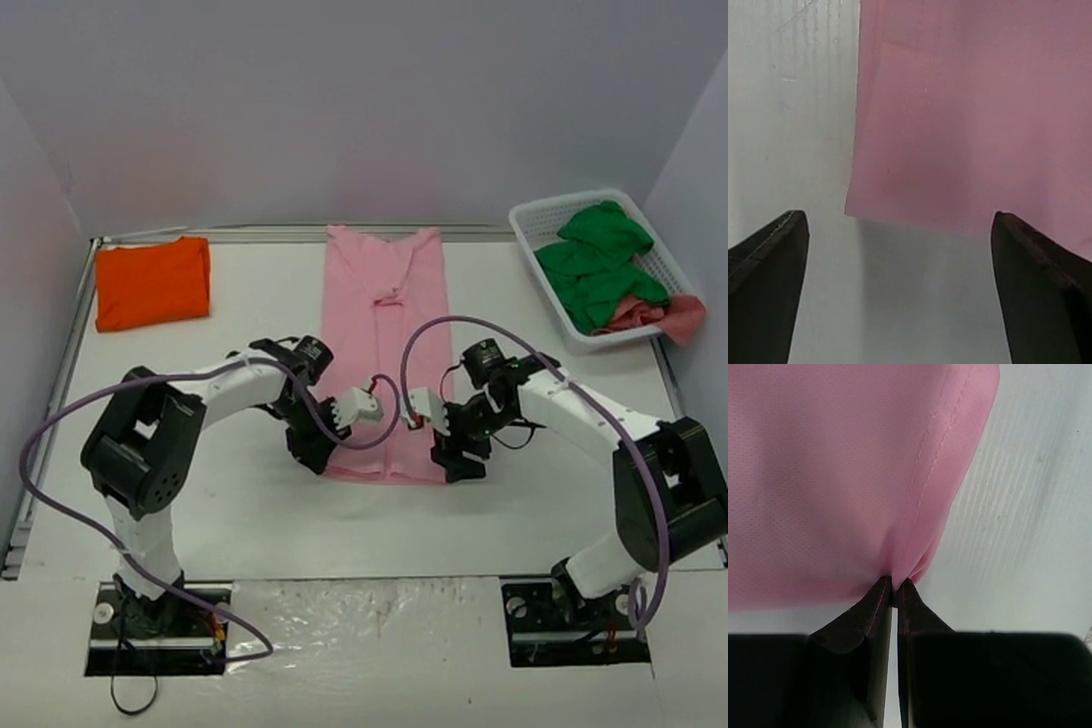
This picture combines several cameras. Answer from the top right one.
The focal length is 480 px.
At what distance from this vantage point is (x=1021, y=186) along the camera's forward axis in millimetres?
175

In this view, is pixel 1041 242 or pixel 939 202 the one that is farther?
pixel 939 202

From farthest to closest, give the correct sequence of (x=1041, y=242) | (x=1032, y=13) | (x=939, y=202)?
(x=939, y=202) → (x=1032, y=13) → (x=1041, y=242)

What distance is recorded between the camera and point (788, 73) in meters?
0.176

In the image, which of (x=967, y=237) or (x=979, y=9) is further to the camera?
(x=967, y=237)

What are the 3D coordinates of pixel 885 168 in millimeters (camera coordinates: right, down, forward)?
(-9, -5, 181)

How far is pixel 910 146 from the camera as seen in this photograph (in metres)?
0.176

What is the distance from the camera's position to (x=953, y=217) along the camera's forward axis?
184 mm

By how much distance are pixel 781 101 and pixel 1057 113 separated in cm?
10.0

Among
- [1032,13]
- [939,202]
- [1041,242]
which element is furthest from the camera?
[939,202]

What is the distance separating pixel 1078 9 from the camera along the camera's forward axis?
153 millimetres

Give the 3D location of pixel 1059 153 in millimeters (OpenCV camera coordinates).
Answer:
(52, -10, 169)

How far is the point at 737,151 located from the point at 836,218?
0.047 metres

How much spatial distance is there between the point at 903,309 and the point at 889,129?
0.251 feet

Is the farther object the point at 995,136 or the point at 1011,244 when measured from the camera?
the point at 995,136

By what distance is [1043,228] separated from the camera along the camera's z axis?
0.589ft

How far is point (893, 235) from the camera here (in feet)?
0.629

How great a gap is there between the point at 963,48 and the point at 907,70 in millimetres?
21

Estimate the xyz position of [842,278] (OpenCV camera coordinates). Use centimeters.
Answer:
(-2.8, 4.0, 20.0)

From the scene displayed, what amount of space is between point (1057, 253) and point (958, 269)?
0.299 feet

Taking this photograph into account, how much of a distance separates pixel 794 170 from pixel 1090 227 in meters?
0.113

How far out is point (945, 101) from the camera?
16.9 centimetres

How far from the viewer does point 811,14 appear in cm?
16.8
